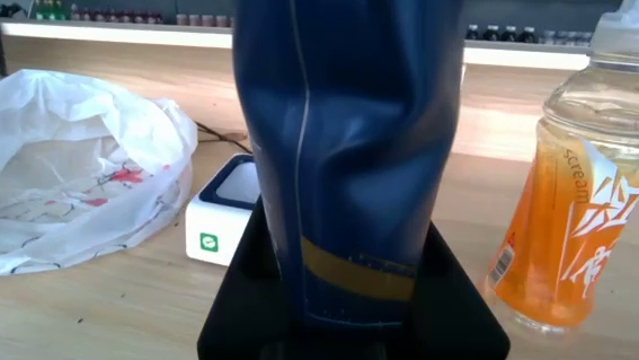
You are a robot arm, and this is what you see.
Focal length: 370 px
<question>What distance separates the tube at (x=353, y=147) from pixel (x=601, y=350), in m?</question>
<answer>Roughly 0.335 meters.</answer>
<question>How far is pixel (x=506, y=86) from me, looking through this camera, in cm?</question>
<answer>54.0 centimeters or so.</answer>
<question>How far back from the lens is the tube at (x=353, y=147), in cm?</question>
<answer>Estimated at 5.1 centimeters.</answer>
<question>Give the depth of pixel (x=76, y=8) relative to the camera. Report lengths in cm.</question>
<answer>Looks like 174.3 centimeters.</answer>
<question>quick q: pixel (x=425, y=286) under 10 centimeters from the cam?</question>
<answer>yep</answer>
